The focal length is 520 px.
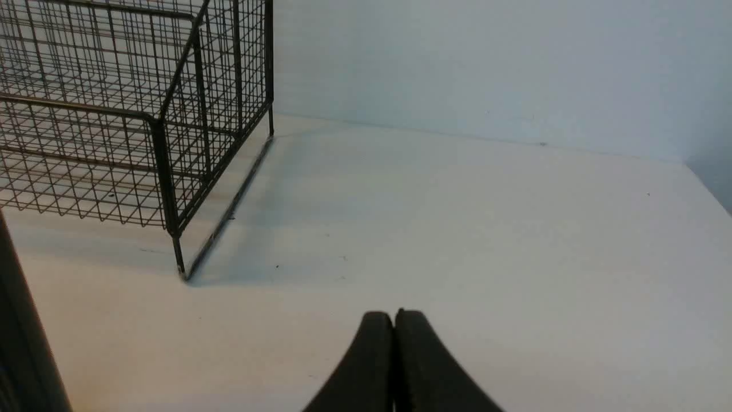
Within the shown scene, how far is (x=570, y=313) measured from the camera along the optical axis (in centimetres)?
36.0

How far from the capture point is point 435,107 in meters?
0.568

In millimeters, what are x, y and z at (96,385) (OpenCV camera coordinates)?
(-153, 93, 284)

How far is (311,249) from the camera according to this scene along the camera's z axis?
39.7 centimetres

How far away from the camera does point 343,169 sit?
1.652 ft

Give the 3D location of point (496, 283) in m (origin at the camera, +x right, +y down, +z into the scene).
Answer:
(0.087, 0.050, 0.381)

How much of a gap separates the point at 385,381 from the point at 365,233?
0.334 m

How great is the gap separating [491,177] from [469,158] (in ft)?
0.132

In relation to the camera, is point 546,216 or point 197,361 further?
point 546,216

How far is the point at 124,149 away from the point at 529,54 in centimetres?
40.3

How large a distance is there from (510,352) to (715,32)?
0.384 m

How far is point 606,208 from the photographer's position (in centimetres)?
47.7

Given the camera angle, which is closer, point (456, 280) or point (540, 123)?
point (456, 280)

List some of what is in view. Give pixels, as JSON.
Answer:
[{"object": "wire rack", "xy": [114, 108]}]

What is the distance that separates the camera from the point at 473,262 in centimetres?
39.8

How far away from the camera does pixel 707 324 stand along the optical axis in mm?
362

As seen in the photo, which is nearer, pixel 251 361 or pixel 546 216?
pixel 251 361

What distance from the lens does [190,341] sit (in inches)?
12.39
